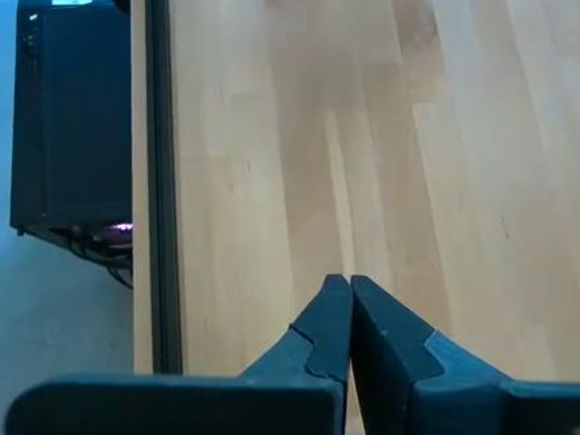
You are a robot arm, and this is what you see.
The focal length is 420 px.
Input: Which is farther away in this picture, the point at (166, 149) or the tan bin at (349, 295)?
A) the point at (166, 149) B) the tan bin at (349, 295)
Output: A) the point at (166, 149)
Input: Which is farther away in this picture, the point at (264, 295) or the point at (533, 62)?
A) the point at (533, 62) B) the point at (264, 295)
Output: A) the point at (533, 62)
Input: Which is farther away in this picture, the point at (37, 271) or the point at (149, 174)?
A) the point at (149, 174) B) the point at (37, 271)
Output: B) the point at (37, 271)
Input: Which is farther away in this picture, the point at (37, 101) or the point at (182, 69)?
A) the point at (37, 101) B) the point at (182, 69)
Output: A) the point at (37, 101)
